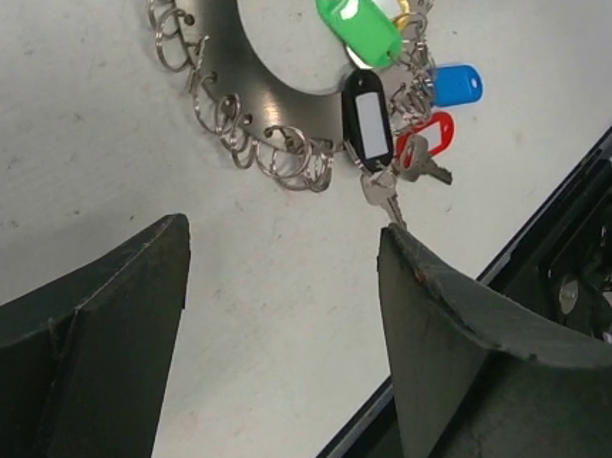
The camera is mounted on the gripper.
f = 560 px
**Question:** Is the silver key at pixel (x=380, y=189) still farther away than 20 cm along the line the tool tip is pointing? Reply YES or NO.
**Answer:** NO

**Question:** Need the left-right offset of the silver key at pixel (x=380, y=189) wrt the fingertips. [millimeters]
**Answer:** 45 mm right, roughly.

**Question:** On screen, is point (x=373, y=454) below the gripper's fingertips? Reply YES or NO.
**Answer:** YES.

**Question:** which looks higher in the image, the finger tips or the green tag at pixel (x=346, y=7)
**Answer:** In the image, the green tag at pixel (x=346, y=7) appears higher than the finger tips.

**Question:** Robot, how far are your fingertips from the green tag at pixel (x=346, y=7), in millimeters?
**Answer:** About 140 mm from the green tag at pixel (x=346, y=7).

